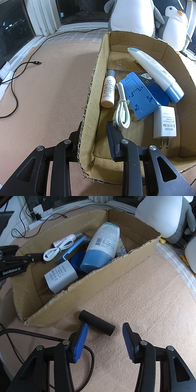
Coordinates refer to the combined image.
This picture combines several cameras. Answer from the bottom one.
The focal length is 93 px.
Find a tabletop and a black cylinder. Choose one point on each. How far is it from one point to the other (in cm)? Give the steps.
Tabletop: pixel (157, 310), depth ≈ 14.3 cm
Black cylinder: pixel (96, 322), depth ≈ 12.3 cm
Offset in the image plane ≈ 10.3 cm
Depth offset = 14.3 − 12.3 = 2.0 cm
Total distance = √(offset in the image plane² + depth offset²) = √(10.3² + 2.0²) = 10.5 cm
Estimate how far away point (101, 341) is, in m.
0.128
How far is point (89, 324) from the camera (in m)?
0.124
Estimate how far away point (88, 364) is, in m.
0.116
